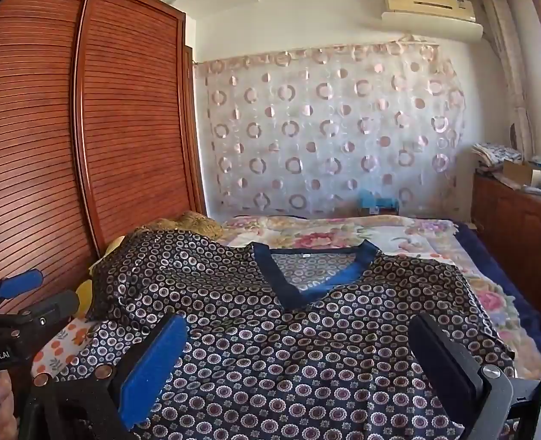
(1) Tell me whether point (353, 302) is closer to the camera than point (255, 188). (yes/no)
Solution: yes
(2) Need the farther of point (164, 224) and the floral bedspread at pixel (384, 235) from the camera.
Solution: the floral bedspread at pixel (384, 235)
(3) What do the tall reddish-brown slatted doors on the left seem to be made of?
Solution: Wood
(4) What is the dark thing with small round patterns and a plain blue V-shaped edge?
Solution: It is a patterned V-neck top laid out on the bed.
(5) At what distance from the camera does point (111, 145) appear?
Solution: 0.90 m
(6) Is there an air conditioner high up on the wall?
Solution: Yes, near the top right.
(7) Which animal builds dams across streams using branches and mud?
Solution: The beaver
